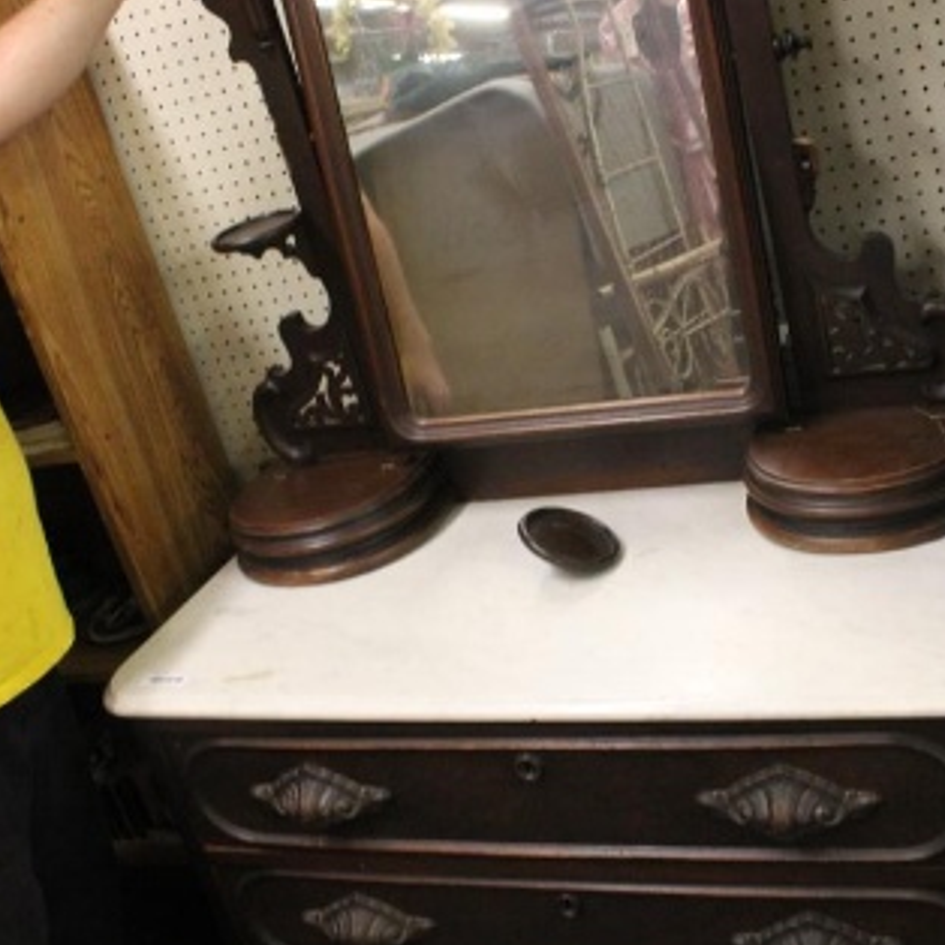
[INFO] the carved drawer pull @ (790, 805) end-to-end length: 19 cm
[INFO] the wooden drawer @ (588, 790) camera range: 228 cm
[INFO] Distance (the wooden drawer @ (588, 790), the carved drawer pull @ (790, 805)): 23 cm
